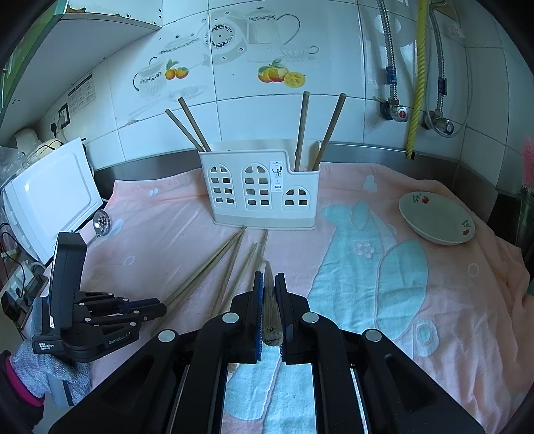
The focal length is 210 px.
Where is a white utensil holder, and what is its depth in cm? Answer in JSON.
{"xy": [254, 187], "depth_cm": 31.9}
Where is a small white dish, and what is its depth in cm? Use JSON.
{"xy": [438, 219], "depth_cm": 32.4}
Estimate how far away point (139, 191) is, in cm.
50.3
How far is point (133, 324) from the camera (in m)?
0.158
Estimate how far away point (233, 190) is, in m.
0.332
